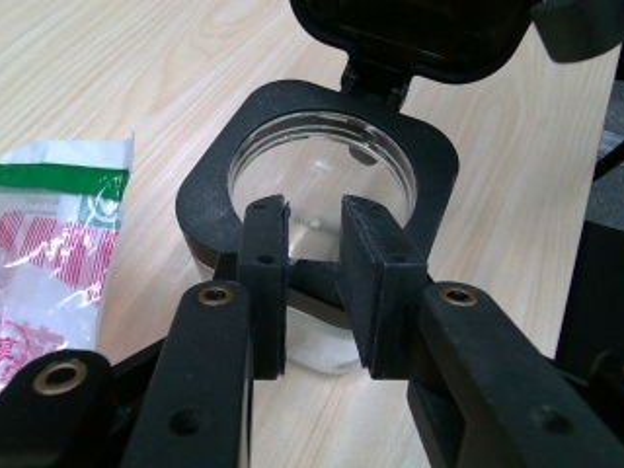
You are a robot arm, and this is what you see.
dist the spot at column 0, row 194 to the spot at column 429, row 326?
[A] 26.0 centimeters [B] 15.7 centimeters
[B]
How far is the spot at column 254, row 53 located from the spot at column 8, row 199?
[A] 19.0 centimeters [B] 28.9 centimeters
[A]
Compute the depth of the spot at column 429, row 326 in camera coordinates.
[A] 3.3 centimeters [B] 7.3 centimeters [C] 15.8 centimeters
[B]
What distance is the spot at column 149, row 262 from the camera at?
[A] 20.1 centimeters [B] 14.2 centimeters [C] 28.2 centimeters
[A]
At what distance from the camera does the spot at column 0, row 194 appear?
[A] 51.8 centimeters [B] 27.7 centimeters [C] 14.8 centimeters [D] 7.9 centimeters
[C]
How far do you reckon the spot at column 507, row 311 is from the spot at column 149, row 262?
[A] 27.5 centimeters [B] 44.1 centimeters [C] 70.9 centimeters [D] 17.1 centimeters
[D]
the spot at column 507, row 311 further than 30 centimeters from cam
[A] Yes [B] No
[B]
